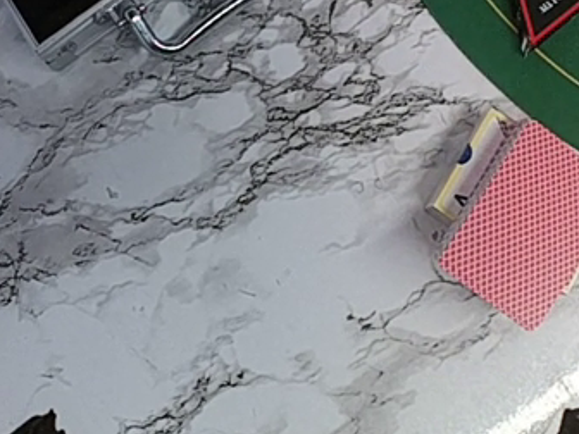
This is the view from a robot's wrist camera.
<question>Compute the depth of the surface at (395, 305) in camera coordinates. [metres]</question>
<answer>Roughly 0.306 m from the viewpoint.</answer>
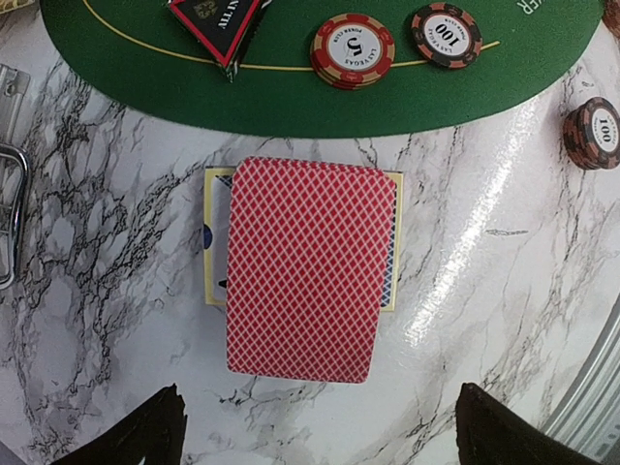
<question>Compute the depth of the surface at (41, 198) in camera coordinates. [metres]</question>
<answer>Roughly 0.164 m from the viewpoint.</answer>
